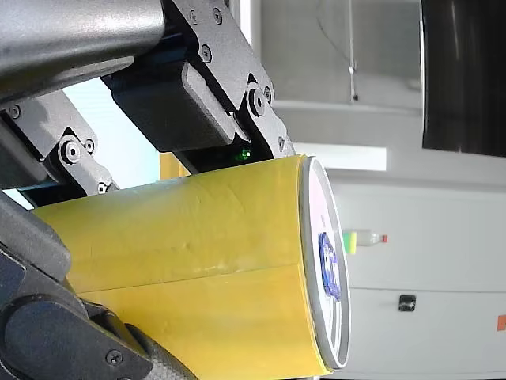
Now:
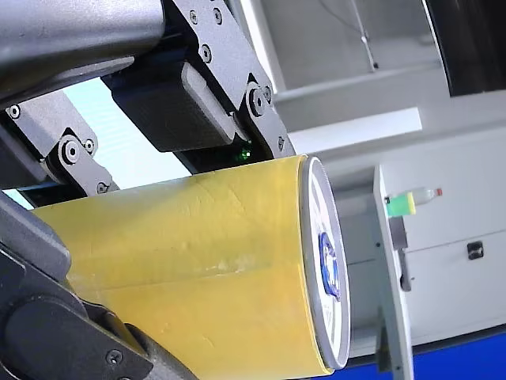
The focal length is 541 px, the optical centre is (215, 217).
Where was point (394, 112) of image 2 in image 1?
[361, 148]
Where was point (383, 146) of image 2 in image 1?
[340, 178]
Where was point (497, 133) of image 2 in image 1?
[460, 194]
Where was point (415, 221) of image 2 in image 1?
[355, 261]
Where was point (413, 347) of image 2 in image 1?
out of view
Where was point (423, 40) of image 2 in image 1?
[409, 84]
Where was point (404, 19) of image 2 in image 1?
[397, 60]
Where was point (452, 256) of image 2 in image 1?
[383, 302]
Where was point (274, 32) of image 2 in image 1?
[264, 40]
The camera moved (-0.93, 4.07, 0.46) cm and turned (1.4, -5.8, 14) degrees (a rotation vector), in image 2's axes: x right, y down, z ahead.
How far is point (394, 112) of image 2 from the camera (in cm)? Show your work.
In image 1: (361, 148)
Lens distortion: too large to triangulate
Depth: about 249.2 cm
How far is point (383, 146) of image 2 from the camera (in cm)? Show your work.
In image 1: (340, 178)
Lens distortion: too large to triangulate
Depth: about 246.3 cm
